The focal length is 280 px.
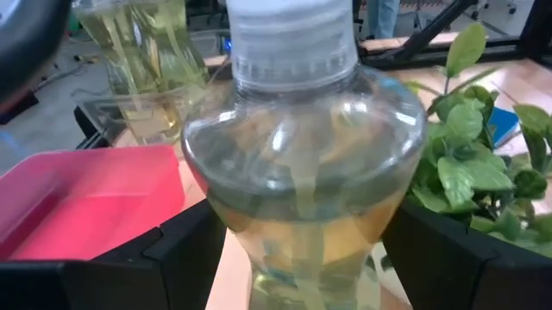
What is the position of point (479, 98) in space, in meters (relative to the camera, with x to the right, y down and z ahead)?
(0.107, -0.032, 0.148)

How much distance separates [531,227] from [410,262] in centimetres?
8.6

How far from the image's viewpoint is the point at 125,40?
1.144 feet

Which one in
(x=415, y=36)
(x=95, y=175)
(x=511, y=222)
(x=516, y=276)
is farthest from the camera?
(x=415, y=36)

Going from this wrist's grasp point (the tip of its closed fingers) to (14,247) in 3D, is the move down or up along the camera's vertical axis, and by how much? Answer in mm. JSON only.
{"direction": "down", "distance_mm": 78}

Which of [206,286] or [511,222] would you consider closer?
[206,286]

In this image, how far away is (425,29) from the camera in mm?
492

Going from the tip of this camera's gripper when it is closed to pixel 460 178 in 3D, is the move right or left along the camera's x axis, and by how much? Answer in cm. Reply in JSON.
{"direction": "right", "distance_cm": 6.2}

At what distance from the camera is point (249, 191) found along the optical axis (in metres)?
0.070

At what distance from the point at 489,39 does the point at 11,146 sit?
3151 millimetres

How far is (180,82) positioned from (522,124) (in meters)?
0.373

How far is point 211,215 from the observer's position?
86 millimetres

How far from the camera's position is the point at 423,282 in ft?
0.254

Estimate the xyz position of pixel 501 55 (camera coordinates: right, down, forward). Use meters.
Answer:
(0.405, -0.185, 0.500)

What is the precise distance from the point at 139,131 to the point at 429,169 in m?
0.384

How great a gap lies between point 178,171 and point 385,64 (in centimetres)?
42.5

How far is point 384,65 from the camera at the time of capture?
52.3 centimetres

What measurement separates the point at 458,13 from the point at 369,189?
0.548 m

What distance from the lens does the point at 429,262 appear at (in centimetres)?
7.4

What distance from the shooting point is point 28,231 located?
31.4 cm

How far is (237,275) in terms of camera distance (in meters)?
0.245

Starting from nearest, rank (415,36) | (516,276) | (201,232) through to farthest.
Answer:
(516,276) < (201,232) < (415,36)

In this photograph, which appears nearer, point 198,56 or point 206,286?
point 206,286

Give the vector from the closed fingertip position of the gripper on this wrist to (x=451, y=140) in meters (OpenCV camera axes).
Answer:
(0.064, -0.026, 0.009)

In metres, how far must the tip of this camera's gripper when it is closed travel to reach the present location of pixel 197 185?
0.258

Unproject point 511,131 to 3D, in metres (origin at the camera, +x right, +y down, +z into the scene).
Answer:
(0.286, -0.033, 0.339)

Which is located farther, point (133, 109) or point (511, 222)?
point (133, 109)
